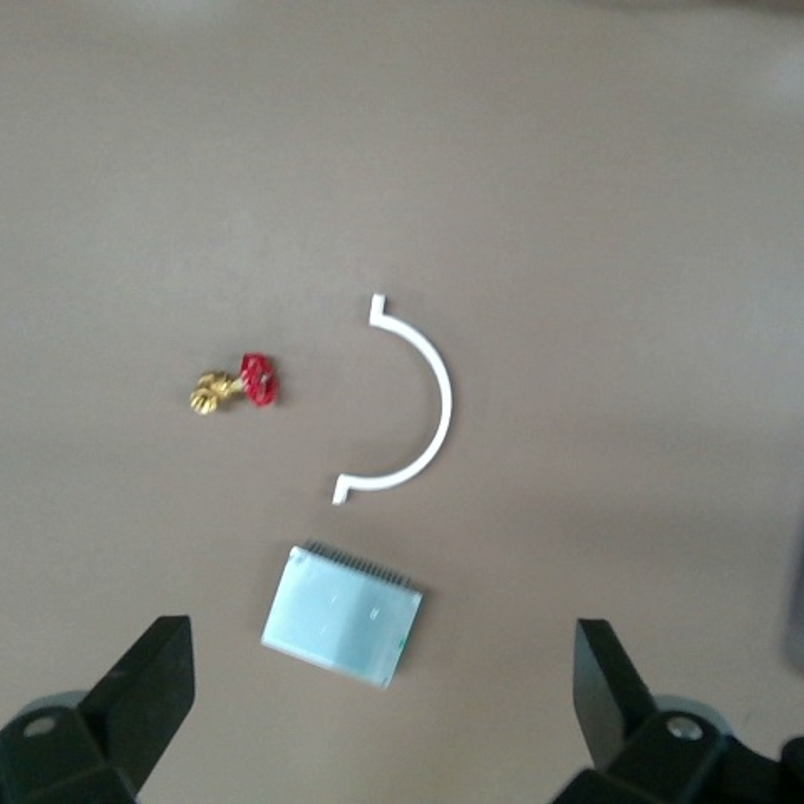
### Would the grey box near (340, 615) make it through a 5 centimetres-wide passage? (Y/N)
N

